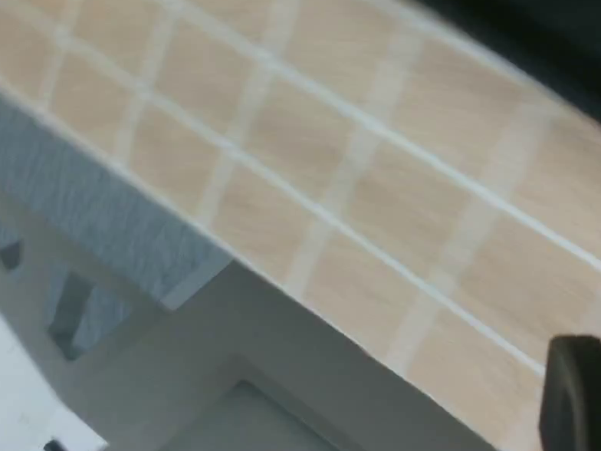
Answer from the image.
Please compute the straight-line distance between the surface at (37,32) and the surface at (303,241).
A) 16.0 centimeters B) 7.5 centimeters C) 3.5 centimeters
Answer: A) 16.0 centimeters
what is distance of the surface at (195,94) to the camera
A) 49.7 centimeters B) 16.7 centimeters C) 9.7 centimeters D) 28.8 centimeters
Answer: D) 28.8 centimeters
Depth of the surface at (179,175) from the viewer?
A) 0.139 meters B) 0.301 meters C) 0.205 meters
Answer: B) 0.301 meters
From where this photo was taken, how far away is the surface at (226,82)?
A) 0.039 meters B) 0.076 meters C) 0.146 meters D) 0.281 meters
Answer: D) 0.281 meters
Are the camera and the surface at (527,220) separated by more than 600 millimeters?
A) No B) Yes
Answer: A) No
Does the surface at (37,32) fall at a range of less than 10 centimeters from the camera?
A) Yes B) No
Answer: B) No
